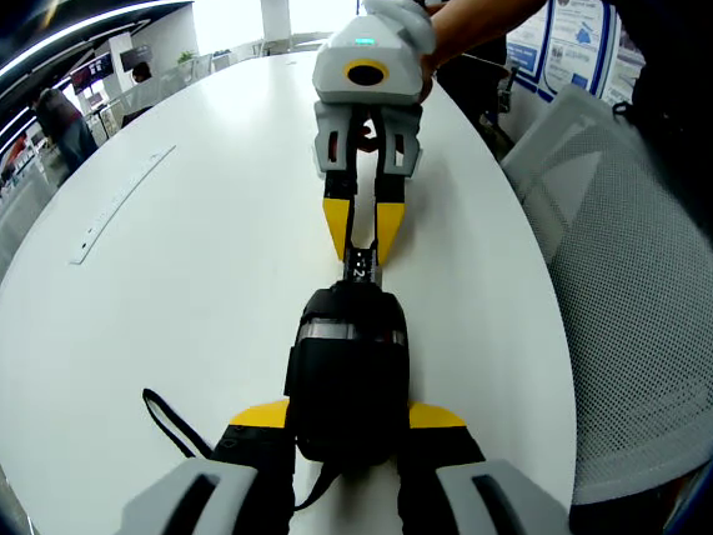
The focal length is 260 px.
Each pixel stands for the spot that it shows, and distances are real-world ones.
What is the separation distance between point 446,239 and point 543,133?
0.875 ft

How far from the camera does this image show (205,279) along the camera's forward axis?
0.202 metres

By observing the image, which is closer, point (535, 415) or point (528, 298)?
point (535, 415)

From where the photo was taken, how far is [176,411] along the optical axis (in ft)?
0.436

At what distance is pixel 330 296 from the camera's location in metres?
0.104

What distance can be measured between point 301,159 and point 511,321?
0.982 ft

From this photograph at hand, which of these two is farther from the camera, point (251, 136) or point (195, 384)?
point (251, 136)

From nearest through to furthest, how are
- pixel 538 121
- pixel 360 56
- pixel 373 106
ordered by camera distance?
1. pixel 360 56
2. pixel 373 106
3. pixel 538 121

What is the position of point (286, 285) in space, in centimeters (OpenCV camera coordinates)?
(-5.4, 1.4, 20.0)

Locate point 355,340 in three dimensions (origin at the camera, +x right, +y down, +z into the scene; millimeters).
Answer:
(-1, 26, 91)

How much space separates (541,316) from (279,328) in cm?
21.7

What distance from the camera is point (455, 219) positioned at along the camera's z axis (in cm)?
25.4

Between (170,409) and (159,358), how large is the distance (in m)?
0.044

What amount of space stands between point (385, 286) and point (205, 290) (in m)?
0.149

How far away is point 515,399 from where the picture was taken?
0.480 ft

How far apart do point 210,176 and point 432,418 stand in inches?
14.14

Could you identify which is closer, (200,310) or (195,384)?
(195,384)

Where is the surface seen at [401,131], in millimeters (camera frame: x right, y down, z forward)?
(34, -104, 181)

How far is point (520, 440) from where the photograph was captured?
0.127 metres

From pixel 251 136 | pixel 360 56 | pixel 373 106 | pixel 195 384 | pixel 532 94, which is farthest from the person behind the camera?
pixel 532 94

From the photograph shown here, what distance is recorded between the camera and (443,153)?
344 mm

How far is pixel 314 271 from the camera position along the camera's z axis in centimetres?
20.9

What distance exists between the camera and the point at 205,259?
21.5cm
